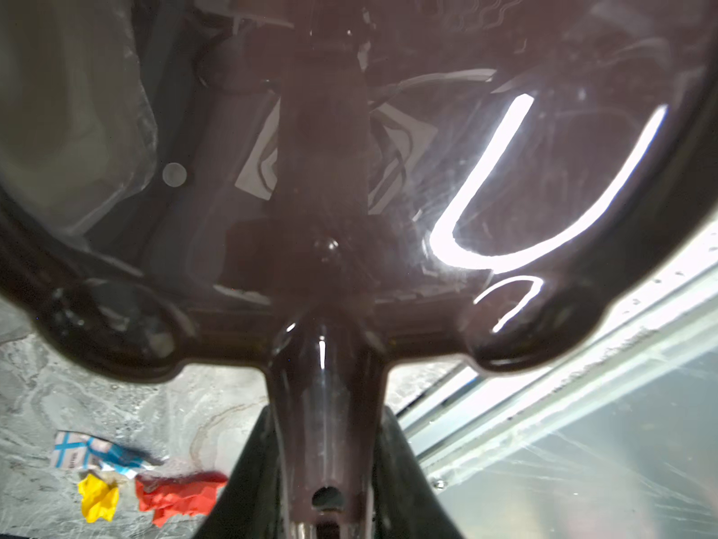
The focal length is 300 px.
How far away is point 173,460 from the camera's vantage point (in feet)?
0.738

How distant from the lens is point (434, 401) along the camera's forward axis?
0.188 meters

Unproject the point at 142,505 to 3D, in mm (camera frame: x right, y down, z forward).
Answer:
(-182, 184, 243)

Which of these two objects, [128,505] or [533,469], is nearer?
[533,469]

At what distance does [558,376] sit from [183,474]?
0.913ft

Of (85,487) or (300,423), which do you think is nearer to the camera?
(300,423)

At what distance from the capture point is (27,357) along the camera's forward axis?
147 mm

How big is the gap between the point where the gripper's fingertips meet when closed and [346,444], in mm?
29

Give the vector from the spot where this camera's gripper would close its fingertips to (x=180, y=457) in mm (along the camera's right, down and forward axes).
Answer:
(-126, 85, 126)

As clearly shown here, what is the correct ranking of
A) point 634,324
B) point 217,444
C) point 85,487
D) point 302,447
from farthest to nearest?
1. point 85,487
2. point 217,444
3. point 634,324
4. point 302,447

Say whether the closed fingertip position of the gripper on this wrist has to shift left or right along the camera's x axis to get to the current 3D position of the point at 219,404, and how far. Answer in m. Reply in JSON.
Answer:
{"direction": "left", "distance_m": 0.077}

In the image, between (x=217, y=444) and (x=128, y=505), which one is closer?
(x=217, y=444)

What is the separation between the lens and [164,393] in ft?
0.565

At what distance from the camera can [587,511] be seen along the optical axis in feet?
0.974

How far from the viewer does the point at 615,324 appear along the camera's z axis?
0.501 ft

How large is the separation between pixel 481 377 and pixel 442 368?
2.4 cm

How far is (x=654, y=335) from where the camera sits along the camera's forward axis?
0.157m

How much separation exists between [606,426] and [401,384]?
13.4 centimetres

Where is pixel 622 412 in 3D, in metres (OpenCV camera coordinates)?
(0.153, 0.078, 0.196)

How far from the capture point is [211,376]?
0.164 metres

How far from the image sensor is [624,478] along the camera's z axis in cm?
25.3

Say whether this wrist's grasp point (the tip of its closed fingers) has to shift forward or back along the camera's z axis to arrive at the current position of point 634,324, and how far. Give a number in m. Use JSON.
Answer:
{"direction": "forward", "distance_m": 0.057}

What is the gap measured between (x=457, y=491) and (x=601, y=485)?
109 millimetres

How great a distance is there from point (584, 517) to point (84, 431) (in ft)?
1.385

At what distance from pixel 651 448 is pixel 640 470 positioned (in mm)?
34

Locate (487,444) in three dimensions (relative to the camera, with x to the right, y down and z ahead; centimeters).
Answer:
(8.5, 10.9, 21.6)

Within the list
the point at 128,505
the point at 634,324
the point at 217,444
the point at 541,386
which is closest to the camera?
the point at 634,324
